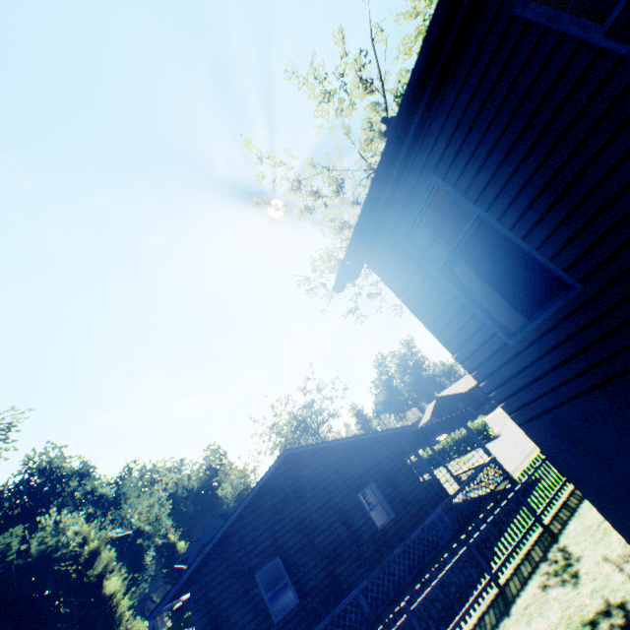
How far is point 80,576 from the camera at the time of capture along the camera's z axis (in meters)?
29.3

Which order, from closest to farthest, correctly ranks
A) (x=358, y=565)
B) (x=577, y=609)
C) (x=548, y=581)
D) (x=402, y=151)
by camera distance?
1. (x=402, y=151)
2. (x=577, y=609)
3. (x=548, y=581)
4. (x=358, y=565)

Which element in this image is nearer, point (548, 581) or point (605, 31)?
point (605, 31)

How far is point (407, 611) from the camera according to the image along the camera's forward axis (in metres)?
7.63

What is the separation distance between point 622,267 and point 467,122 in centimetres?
205

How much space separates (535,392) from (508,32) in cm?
367

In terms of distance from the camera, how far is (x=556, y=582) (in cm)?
712

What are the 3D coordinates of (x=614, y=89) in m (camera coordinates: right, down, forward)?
(2.32, -1.75, 2.43)

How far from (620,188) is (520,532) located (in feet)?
35.3

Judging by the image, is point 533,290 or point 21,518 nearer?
point 533,290

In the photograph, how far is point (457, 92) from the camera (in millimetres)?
3363

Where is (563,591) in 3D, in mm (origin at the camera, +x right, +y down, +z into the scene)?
(5329, 5920, 6754)

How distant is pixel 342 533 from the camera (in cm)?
1303

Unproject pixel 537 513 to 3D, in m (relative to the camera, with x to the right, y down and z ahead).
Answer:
(6.93, 6.16, 9.79)

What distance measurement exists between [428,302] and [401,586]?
531 inches

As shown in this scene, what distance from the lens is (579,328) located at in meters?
3.14

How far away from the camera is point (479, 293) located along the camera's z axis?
17.3ft

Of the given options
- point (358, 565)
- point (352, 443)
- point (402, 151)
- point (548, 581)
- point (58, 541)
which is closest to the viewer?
point (402, 151)

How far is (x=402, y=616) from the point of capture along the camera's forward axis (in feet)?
25.0

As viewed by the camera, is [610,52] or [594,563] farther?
[594,563]

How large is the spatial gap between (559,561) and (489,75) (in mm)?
10439

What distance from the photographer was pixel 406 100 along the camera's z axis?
3.41 m

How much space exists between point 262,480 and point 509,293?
12548 millimetres
